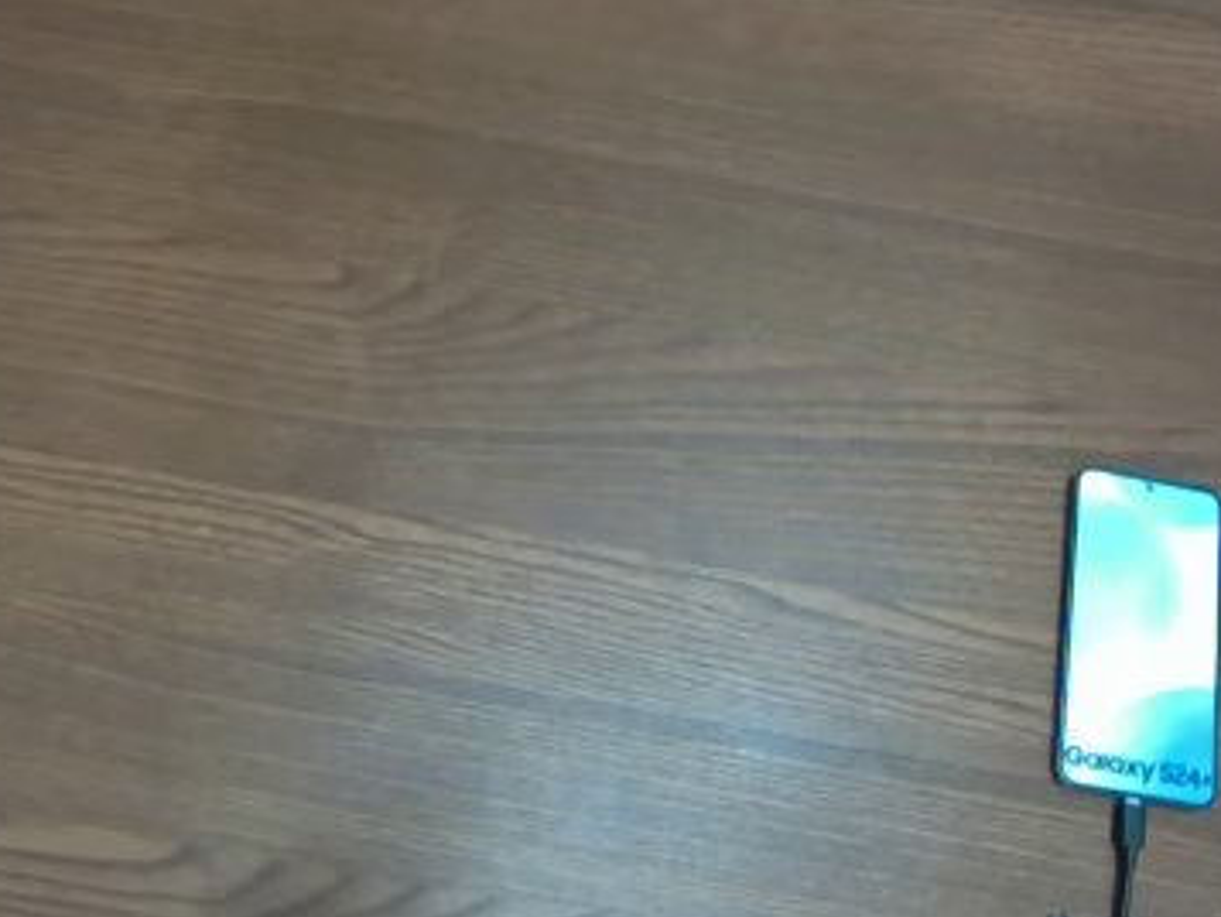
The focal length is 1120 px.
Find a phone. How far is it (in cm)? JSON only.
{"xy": [1144, 545], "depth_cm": 54.0}
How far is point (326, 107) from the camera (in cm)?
57.1
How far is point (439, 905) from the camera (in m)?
0.479
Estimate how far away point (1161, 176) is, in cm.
60.4
